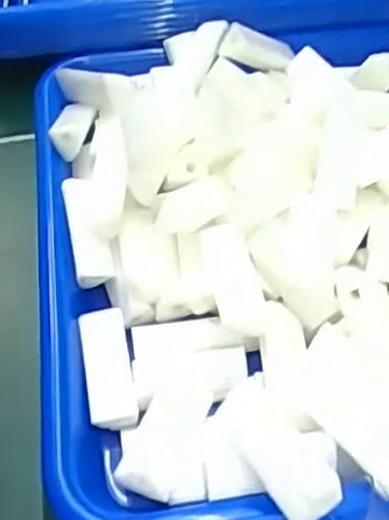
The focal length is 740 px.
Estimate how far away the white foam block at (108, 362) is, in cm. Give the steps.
Opposite edges: (96, 311), (117, 430)
Actual size ≈ 4.8 cm
Apparent size = √((117 − 96)² + (430 − 311)²) = 121 px
Depth = focal length × actual size ÷ apparent size = 740 × 4.8 ÷ 121 = 29.4 cm
